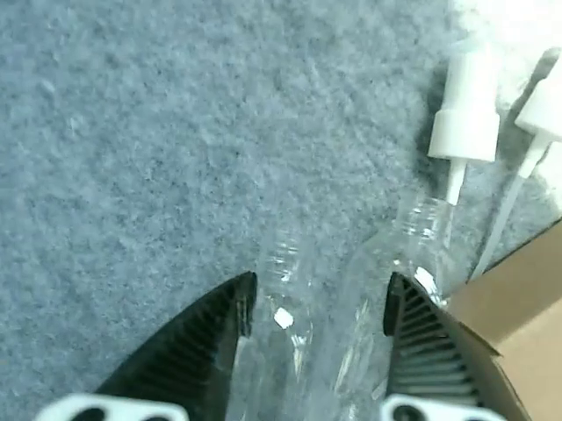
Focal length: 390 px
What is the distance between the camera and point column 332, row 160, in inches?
6.2 inches

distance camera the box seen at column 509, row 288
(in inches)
5.5 inches

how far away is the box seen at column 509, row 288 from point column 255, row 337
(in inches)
3.9 inches

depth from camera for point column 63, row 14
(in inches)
5.9 inches

